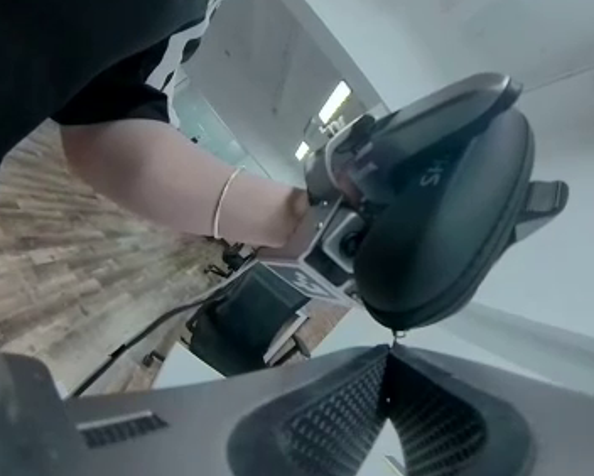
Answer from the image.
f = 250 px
- distance pixel (235, 73) and the case @ (442, 203)
In inches, please.
= 200.8
- Let me know the depth of the case @ (442, 203). In inches, please.
= 3.7
- How far is pixel (287, 41) from me, looking through this camera, in inches?
= 106.3
- Depth comparison between pixel (552, 281) and pixel (515, 323): which is farther?
= pixel (515, 323)
- Does the camera see pixel (235, 73) at a greater distance than pixel (405, 27)? Write 1 for yes and 0 for no.
= 1
- Pixel (517, 277): more than 73 inches from the lens or not? Write 1 for yes and 0 for no.
= 0
